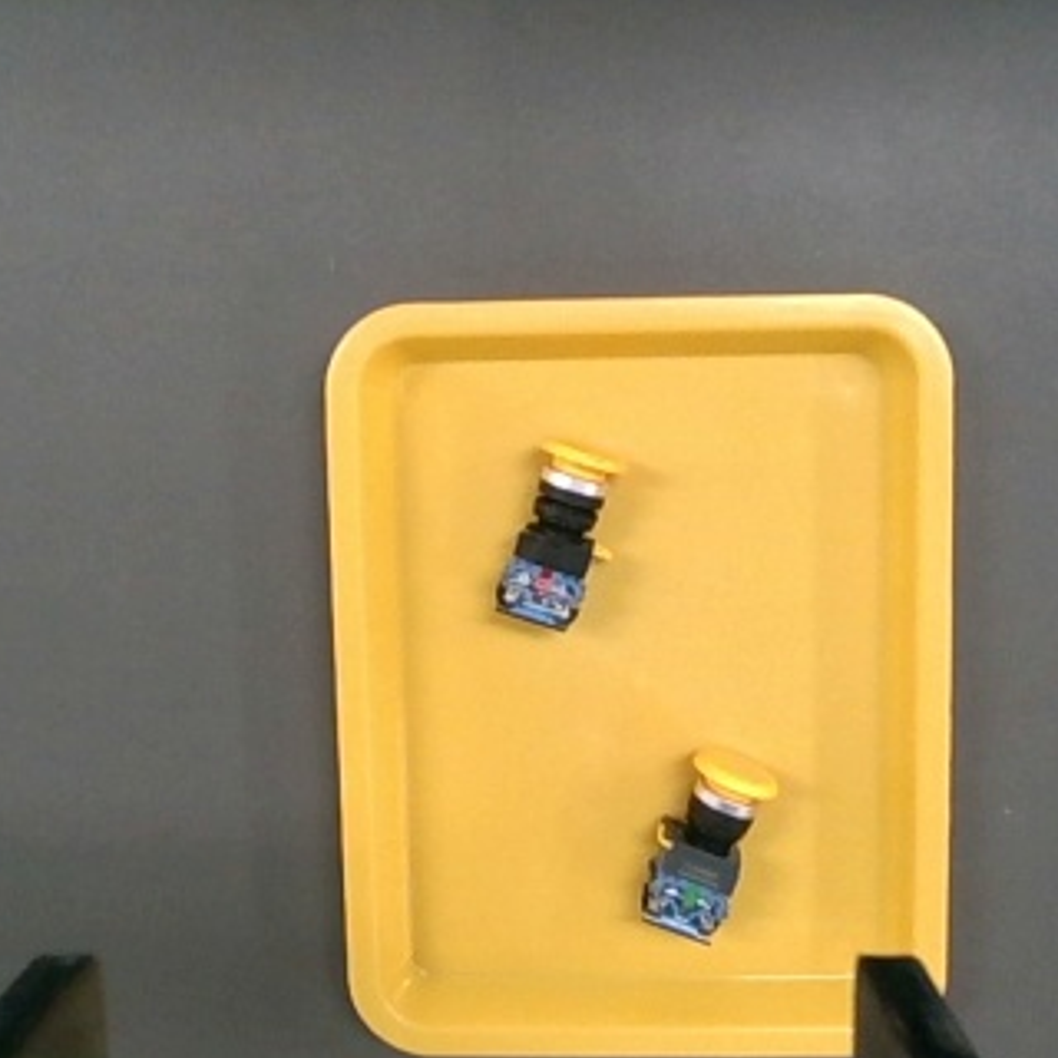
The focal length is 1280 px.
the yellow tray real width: 26.5cm
